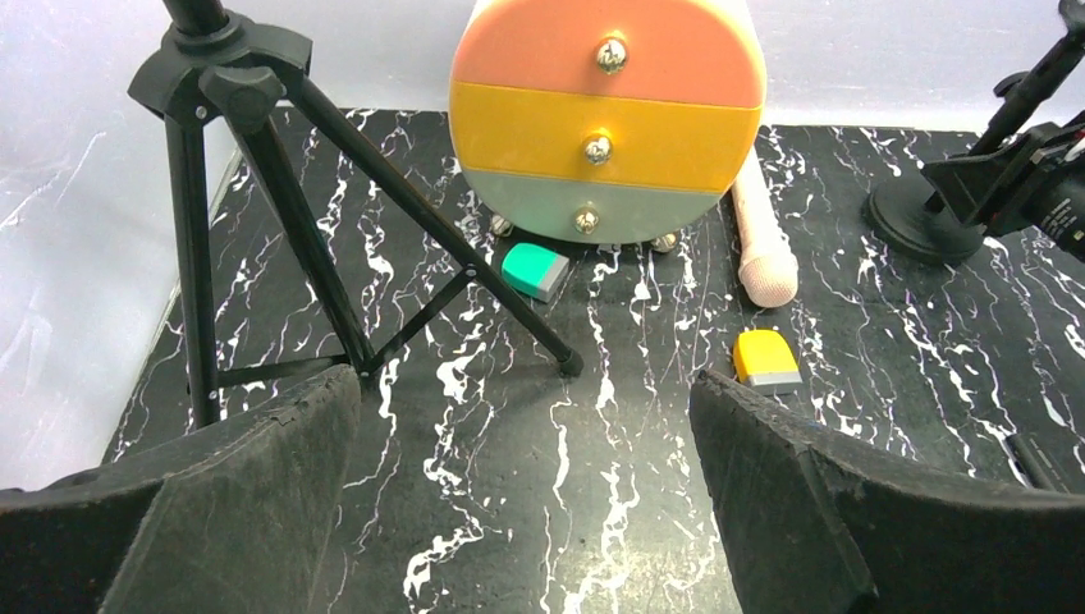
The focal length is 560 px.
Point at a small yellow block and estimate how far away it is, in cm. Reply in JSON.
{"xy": [767, 365], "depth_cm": 44.4}
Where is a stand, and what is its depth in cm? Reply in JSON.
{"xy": [228, 67], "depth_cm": 21.1}
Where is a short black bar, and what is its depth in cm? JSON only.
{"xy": [280, 370], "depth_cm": 35.9}
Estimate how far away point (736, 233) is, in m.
0.552
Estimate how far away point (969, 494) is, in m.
0.065
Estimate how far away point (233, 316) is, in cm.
48.4
